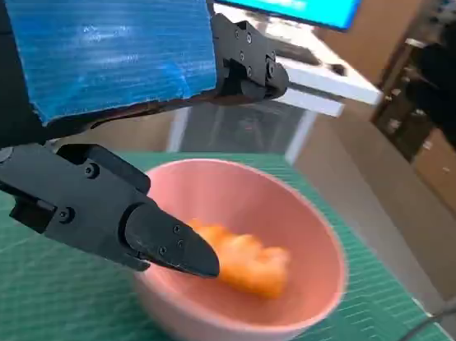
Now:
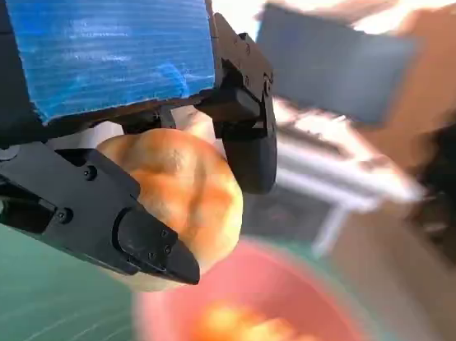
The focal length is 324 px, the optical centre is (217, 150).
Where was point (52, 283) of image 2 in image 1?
hidden
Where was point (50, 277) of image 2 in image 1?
hidden
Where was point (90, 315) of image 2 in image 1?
hidden
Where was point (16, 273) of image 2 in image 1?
hidden
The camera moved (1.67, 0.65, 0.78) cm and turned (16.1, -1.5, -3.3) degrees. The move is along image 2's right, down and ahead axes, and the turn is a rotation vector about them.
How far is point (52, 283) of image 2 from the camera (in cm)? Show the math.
In image 1: hidden, so can't triangulate
Depth ~ 34.8 cm
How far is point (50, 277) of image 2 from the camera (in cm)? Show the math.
In image 1: hidden, so can't triangulate
Depth ~ 35.5 cm
